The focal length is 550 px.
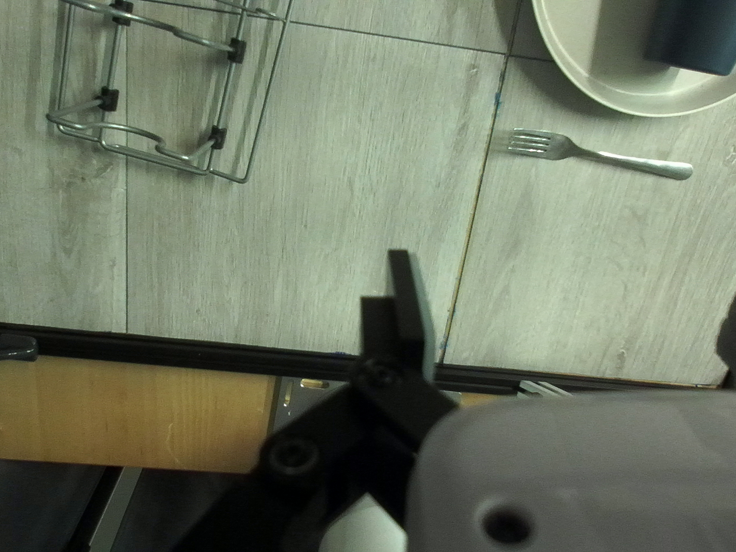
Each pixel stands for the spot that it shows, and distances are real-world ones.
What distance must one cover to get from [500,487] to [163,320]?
0.497 meters

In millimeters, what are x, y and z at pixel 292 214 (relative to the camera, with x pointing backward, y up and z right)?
(-494, 55, -69)

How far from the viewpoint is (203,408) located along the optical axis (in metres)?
0.556

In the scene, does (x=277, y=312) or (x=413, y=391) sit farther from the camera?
(x=277, y=312)

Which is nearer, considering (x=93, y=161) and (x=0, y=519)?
(x=93, y=161)

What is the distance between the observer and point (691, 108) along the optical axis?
468mm

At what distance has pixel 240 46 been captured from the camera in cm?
43.5

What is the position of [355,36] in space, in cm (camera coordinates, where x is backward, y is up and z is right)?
(-44.6, 19.4, -1.0)

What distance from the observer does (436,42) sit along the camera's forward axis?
17.85 inches

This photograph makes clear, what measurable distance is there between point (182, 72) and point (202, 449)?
0.372 meters

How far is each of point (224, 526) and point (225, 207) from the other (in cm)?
42.6

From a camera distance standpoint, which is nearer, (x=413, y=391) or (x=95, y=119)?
(x=413, y=391)

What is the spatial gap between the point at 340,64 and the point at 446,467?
431 millimetres

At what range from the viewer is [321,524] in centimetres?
10.0

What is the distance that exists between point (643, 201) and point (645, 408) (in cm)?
49.6

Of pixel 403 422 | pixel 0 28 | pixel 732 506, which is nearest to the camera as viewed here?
pixel 732 506

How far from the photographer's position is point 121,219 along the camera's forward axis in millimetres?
481

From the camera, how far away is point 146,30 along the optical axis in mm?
430

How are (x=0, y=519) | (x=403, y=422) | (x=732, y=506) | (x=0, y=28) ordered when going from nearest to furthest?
(x=732, y=506), (x=403, y=422), (x=0, y=28), (x=0, y=519)

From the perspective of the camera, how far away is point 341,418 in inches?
4.03

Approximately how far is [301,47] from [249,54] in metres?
0.043

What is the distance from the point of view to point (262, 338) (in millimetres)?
535

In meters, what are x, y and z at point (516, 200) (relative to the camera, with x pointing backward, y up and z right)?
(-0.507, 0.069, 0.135)
